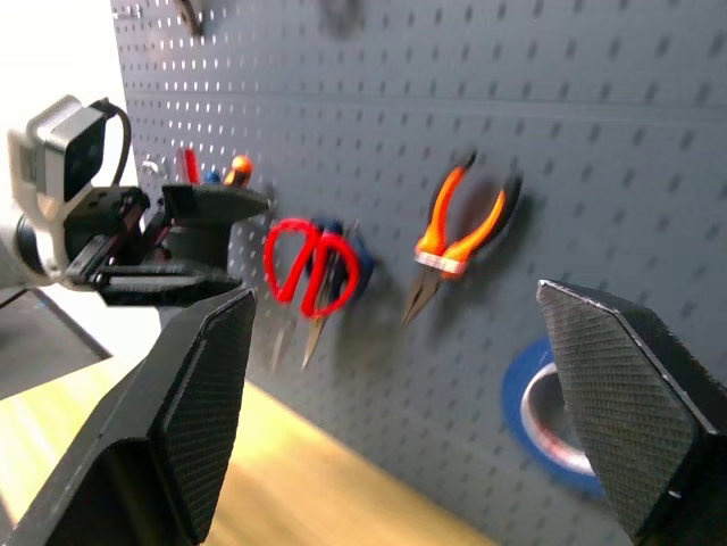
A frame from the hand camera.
Please tell me the depth of point <322, 381> as seen from the camera. Tell me briefly.
In this image, the depth of point <322, 381> is roughly 56.1cm.
Please tell me the depth of point <680, 373> as seen from the camera. Tell me briefly.
In this image, the depth of point <680, 373> is roughly 6.5cm.
Please tell me the depth of point <658, 284> as seen from the camera. Tell me briefly.
In this image, the depth of point <658, 284> is roughly 28.1cm.
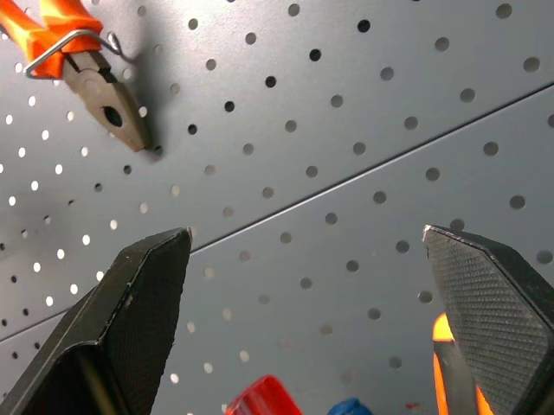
Please tell me the depth of point <116, 271> as seen from the camera. Tell me briefly.
In this image, the depth of point <116, 271> is roughly 7.1cm.
Please tell me the depth of point <177, 273> as seen from the camera. Tell me briefly.
In this image, the depth of point <177, 273> is roughly 9.1cm.
Please tell me the depth of point <185, 218> as seen from the camera. Tell me briefly.
In this image, the depth of point <185, 218> is roughly 22.8cm.
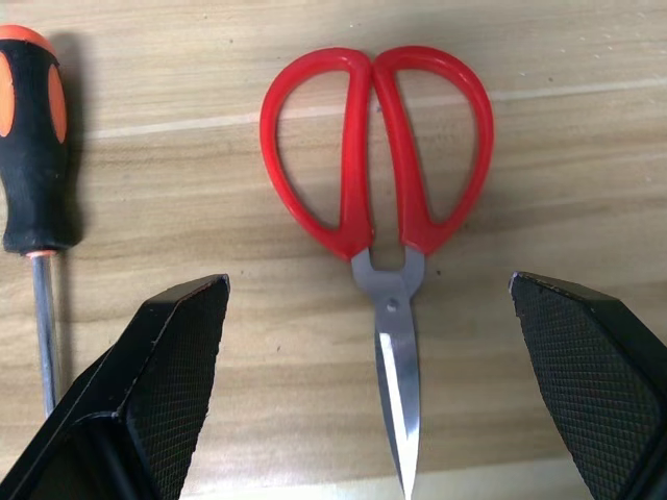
Please tell me the depth of point <473, 243> as seen from the camera. Tell me briefly.
In this image, the depth of point <473, 243> is roughly 16.2cm.
Please tell me the depth of point <68, 146> as seen from the camera. Tell me briefly.
In this image, the depth of point <68, 146> is roughly 17.2cm.
Please tell me the depth of point <419, 166> as seen from the camera. Tell me briefly.
In this image, the depth of point <419, 166> is roughly 16.8cm.
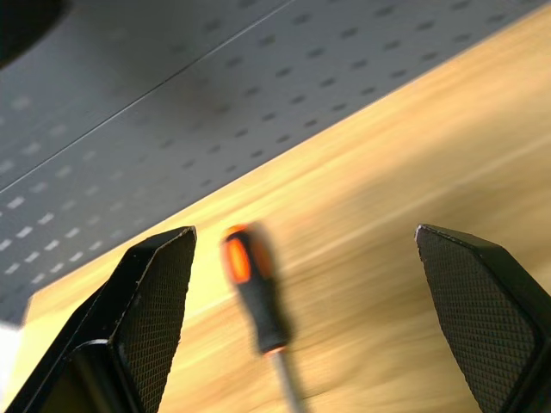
Please tell me the depth of point <215, 14> as seen from the camera. Tell me briefly.
In this image, the depth of point <215, 14> is roughly 21.7cm.
Please tell me the depth of point <321, 109> as seen from the camera. Tell me briefly.
In this image, the depth of point <321, 109> is roughly 29.1cm.
Please tell me the depth of point <487, 116> as seen from the camera. Tell me briefly.
In this image, the depth of point <487, 116> is roughly 22.7cm.
